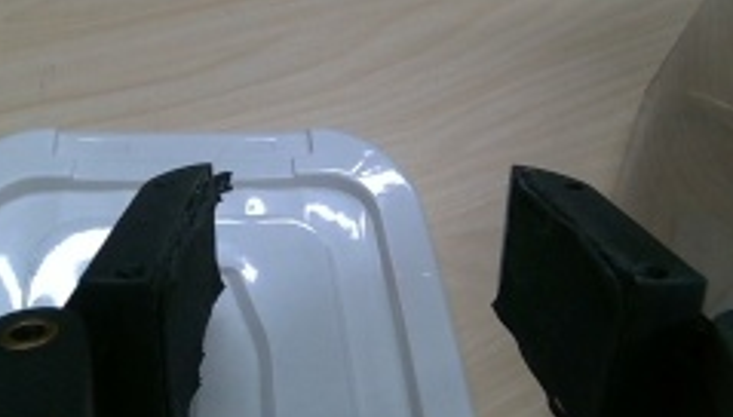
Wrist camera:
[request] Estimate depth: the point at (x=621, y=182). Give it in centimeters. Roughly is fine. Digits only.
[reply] 27
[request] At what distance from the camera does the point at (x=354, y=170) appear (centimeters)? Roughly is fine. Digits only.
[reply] 25
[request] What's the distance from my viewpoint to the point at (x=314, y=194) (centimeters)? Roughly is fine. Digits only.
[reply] 24
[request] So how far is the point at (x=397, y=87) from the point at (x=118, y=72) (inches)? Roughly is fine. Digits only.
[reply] 5
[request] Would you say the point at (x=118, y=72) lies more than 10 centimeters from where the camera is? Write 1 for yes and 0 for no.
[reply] 1
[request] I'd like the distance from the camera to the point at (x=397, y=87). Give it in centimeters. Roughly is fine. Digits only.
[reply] 29
